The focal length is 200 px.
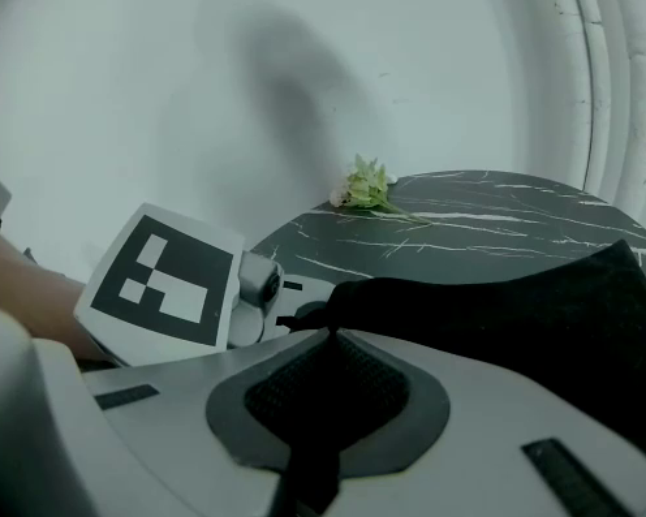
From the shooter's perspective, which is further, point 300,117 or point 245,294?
point 300,117

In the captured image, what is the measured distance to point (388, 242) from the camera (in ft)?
0.995

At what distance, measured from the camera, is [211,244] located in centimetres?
10.4

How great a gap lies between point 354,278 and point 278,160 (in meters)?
0.374

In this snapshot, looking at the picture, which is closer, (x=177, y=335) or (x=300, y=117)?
(x=177, y=335)

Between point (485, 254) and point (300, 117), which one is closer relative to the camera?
point (485, 254)

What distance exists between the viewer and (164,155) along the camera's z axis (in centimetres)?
40.9

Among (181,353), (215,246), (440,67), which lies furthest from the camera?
(440,67)

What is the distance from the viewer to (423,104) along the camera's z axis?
1.337 ft

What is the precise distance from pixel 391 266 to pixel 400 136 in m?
0.412

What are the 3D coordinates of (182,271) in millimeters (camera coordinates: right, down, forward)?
(-69, 8, 87)

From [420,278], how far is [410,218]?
0.152 metres

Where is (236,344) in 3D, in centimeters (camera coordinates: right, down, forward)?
(-4.8, 4.8, 10.2)

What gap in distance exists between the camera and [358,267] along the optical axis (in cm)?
28.3

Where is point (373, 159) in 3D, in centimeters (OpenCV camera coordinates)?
(13.5, -26.8, 48.3)

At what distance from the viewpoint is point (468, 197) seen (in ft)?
1.054

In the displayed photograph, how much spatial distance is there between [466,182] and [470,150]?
0.259m

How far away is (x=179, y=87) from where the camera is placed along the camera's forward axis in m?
0.324

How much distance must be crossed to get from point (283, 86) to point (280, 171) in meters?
0.213

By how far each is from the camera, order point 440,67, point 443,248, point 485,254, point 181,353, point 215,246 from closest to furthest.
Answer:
point 181,353 → point 215,246 → point 485,254 → point 443,248 → point 440,67

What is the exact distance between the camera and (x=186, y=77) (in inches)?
12.34

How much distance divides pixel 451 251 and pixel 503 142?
0.657 meters

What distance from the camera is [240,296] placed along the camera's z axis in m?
0.111
